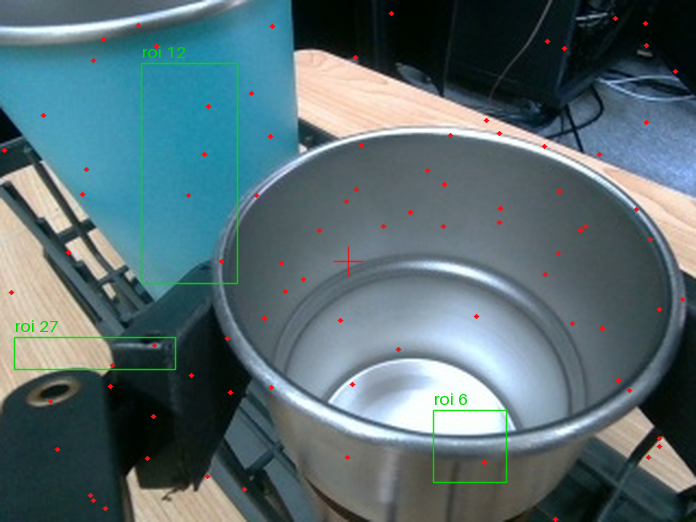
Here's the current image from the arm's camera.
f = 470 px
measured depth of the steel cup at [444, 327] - 13.4 centimetres
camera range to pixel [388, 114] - 37.4 centimetres
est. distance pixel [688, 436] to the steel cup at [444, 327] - 6.9 centimetres
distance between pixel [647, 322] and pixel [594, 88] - 183.2 centimetres
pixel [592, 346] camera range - 9.2 centimetres
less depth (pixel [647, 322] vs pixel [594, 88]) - pixel [647, 322]
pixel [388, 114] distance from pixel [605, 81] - 162.1 centimetres
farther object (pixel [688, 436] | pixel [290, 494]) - pixel [290, 494]
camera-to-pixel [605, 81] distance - 162.1 centimetres
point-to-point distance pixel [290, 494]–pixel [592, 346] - 11.0 centimetres
